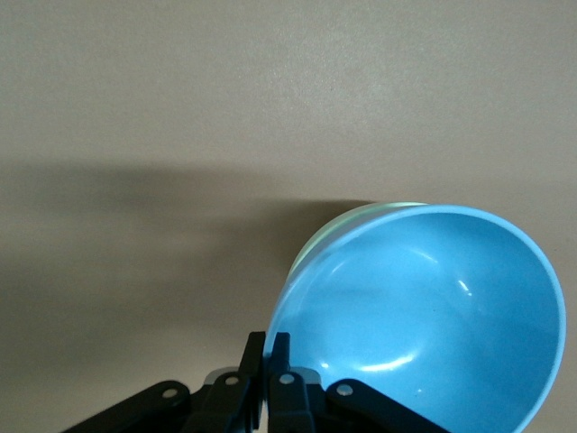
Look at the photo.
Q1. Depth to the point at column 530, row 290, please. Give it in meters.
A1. approximately 0.144 meters

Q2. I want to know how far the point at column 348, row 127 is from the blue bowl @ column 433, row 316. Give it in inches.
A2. approximately 4.8 inches

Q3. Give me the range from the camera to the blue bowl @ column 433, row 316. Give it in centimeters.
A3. approximately 17.5 centimeters

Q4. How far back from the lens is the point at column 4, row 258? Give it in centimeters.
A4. approximately 21.9 centimeters

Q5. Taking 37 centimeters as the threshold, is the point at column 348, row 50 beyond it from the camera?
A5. nope

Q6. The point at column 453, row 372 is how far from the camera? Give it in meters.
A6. approximately 0.167 meters

